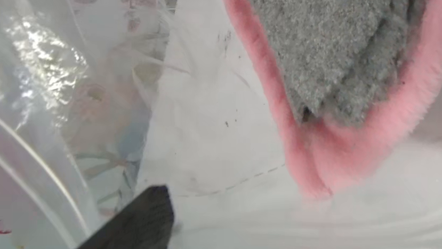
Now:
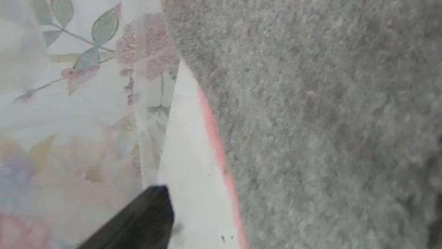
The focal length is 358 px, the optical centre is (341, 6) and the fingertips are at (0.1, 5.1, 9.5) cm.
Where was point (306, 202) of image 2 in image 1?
[323, 8]
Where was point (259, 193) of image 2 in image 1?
[285, 16]
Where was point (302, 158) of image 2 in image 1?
out of view
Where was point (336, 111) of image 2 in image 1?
out of view
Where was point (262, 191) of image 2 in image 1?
[287, 13]
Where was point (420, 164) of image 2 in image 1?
out of view
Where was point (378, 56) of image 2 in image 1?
out of view
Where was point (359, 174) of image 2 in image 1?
out of view
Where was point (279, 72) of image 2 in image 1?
out of view
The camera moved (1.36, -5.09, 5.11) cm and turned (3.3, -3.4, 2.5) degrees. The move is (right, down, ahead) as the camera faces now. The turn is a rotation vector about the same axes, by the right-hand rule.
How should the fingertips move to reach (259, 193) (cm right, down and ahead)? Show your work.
In image 1: (285, 16)
Lens distortion: small, but non-square pixels can throw off triangulation
Estimated depth ~ 14.1 cm
Right of the camera ~ -3.2 cm
Down from the camera ~ 6.8 cm
Offset = (right, down, depth) - fingertips = (-3.2, 6.8, 14.1) - (0.1, 5.1, 9.5) = (-3.3, 1.7, 4.6) cm
Between the fingers? no
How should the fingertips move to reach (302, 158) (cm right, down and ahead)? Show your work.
In image 1: out of view, so can't triangulate
Estimated depth ~ 12.7 cm
Right of the camera ~ -1.4 cm
Down from the camera ~ 5.0 cm
Offset = (right, down, depth) - fingertips = (-1.4, 5.0, 12.7) - (0.1, 5.1, 9.5) = (-1.5, -0.1, 3.2) cm
Between the fingers? no
